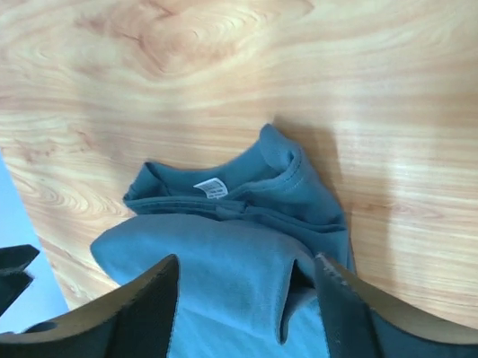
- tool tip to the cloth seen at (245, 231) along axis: 48 mm.
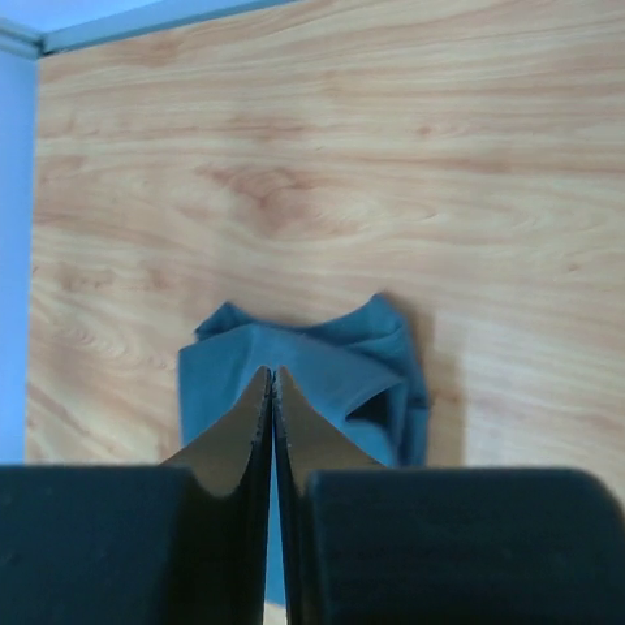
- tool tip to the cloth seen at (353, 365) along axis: 105 mm.
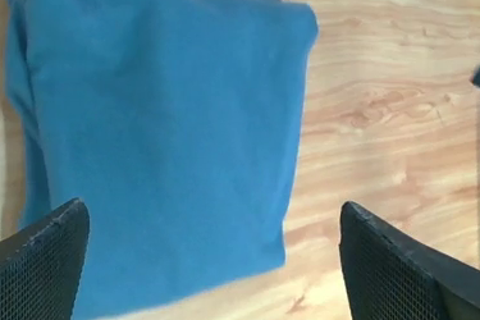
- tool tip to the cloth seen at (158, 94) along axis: 145 mm.
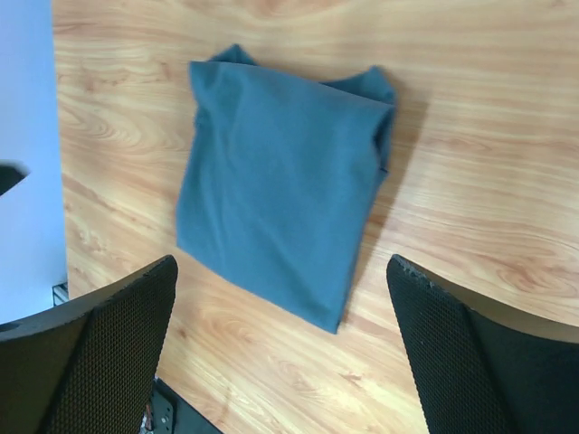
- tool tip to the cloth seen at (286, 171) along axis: 138 mm.
